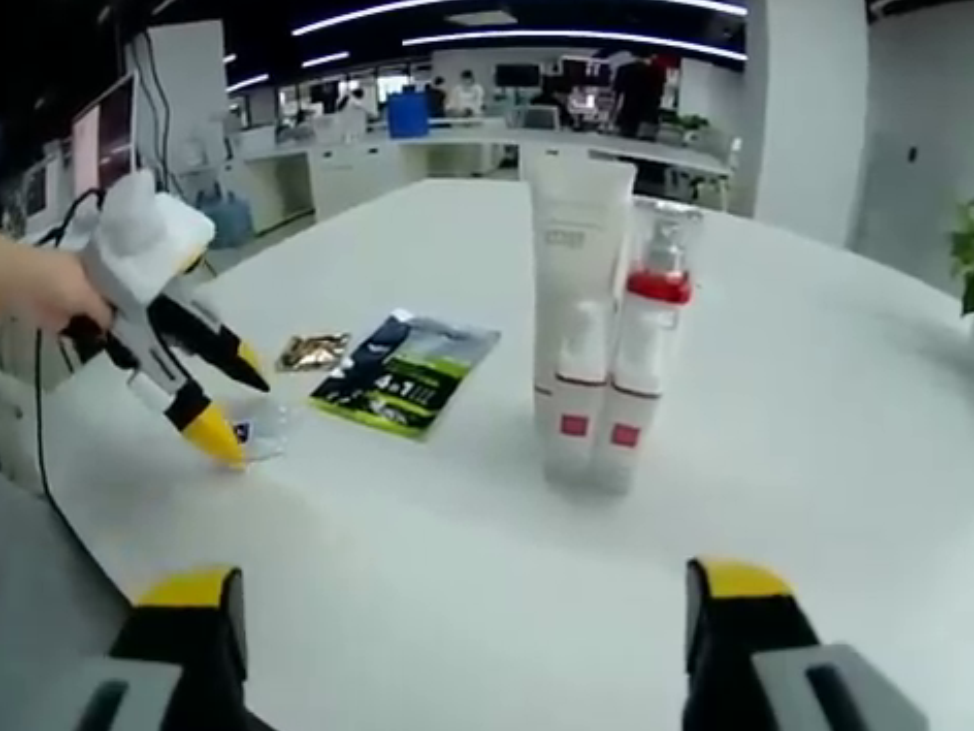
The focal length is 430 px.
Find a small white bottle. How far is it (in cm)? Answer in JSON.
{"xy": [585, 347], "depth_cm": 21.0}
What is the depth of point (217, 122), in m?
2.915
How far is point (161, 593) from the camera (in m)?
0.077
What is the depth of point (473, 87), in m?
4.434
